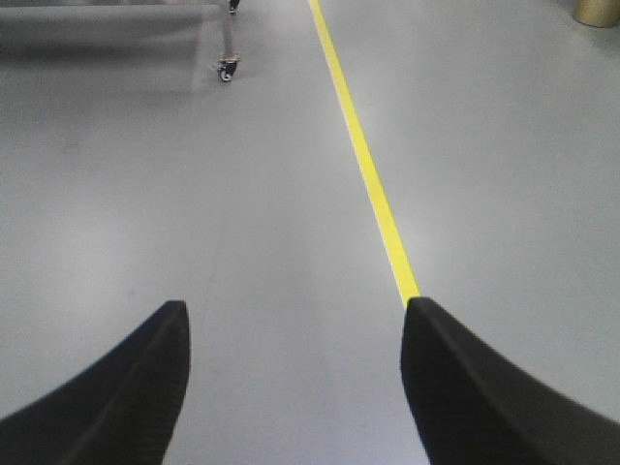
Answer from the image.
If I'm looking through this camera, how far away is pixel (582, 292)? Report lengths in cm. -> 119.6
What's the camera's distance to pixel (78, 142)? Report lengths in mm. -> 1678
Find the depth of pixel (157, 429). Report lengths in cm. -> 10.8
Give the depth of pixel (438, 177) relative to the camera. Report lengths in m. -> 1.580
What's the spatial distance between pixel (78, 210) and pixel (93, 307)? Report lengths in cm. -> 36.8
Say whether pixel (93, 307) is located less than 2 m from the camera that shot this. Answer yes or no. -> yes
